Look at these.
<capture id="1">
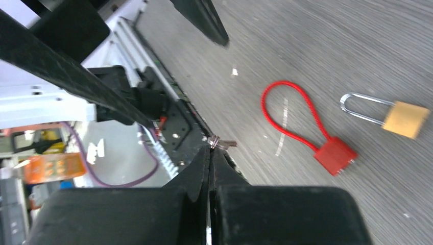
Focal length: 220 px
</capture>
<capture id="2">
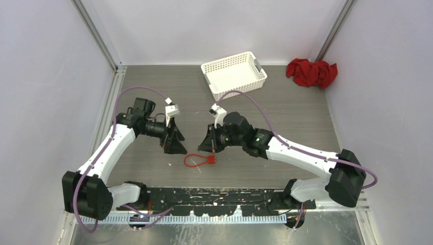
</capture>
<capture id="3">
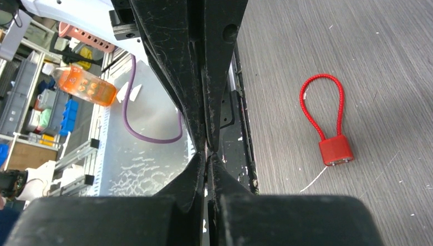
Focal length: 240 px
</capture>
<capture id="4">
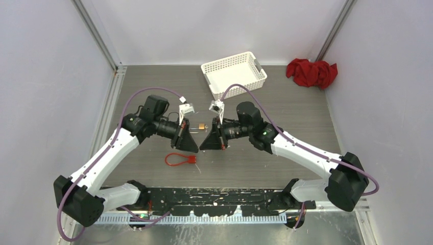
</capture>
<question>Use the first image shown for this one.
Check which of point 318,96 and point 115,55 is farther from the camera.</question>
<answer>That would be point 115,55.</answer>
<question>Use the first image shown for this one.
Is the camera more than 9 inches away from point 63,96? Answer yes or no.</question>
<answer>Yes.</answer>
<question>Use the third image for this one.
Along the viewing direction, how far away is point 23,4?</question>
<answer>Depth: 12.7 inches.</answer>
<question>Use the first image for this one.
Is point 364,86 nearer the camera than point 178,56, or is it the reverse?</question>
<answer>Closer: point 364,86</answer>
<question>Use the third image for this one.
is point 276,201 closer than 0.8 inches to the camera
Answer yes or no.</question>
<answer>No.</answer>
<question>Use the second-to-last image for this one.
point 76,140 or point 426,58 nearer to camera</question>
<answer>Point 426,58, by the look of it.</answer>
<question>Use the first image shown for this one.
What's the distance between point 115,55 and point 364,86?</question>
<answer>Just about 23.4 inches.</answer>
